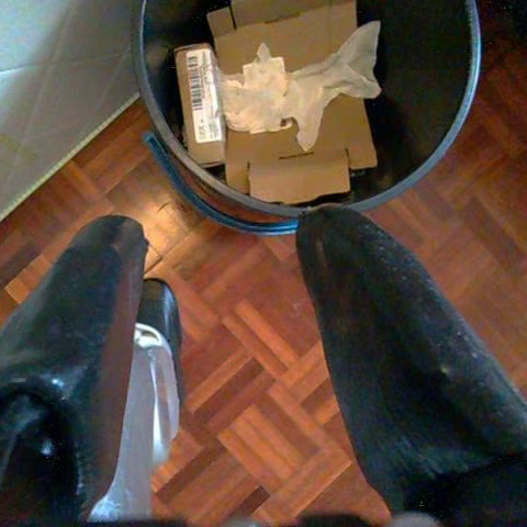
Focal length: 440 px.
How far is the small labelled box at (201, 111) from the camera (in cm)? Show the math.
Actual size ~ 13.2 cm
Edge pixels: (194, 45), (208, 166)
Apparent size = sqrt((208 - 194)**2 + (166 - 45)**2) = 122 px
Depth = focal length * actual size / apparent size = 440 * 13.2 / 122 = 47.6 cm
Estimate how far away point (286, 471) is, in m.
0.655
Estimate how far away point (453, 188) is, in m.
0.680
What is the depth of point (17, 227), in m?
0.637
